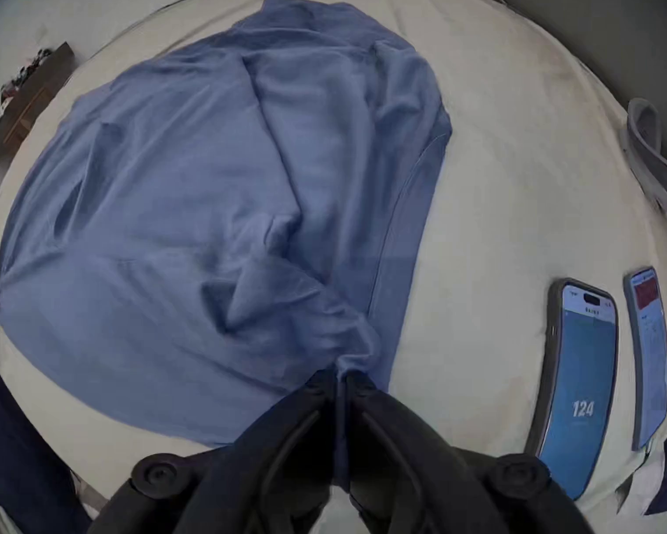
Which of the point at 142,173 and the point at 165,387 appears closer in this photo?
the point at 165,387

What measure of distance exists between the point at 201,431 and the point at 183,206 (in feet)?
0.453

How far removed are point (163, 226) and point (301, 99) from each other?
0.419ft

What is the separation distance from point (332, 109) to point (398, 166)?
6.1cm

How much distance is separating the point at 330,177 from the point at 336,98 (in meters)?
0.065

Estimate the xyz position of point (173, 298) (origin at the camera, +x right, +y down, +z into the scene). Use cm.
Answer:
(-9.3, 1.8, 12.6)

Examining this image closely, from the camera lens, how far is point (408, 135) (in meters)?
0.139

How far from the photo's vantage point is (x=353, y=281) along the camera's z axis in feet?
0.415

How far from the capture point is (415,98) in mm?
143

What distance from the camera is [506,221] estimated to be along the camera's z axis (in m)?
0.124

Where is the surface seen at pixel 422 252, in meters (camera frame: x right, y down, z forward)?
(0.047, -0.008, 0.126)

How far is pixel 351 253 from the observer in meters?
0.128

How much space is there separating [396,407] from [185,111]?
0.232 m

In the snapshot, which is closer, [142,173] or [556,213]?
[556,213]

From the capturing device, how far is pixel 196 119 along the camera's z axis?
0.494 ft

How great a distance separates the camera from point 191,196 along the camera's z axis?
0.456 ft

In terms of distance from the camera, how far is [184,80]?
159mm

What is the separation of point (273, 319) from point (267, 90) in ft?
0.547

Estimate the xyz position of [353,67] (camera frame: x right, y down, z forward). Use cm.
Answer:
(1.4, -15.1, 15.0)

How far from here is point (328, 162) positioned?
0.453 ft
